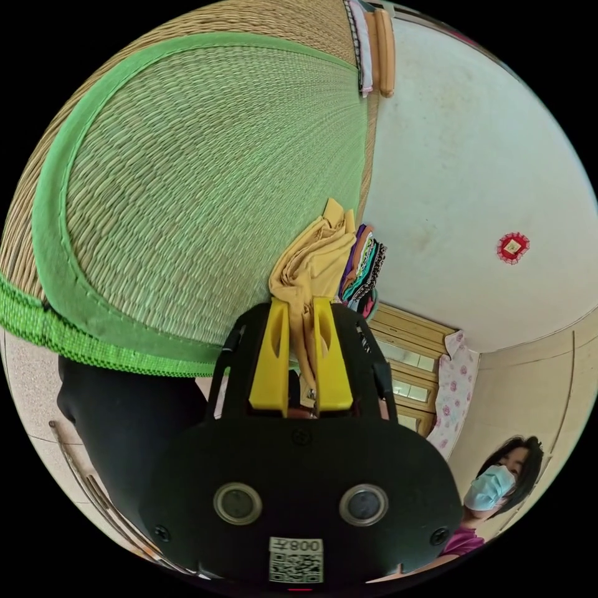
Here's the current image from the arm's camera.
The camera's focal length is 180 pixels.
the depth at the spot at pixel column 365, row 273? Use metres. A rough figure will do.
Roughly 1.20 m from the viewpoint.
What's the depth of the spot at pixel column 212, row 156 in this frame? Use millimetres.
That's 77 mm.
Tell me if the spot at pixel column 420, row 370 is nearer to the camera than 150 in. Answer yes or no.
yes
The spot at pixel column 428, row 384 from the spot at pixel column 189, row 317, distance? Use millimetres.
I'd say 2801 mm.
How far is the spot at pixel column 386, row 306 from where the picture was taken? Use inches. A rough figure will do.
Roughly 92 in from the viewpoint.
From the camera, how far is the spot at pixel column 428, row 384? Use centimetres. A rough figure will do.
Roughly 190 cm from the viewpoint.
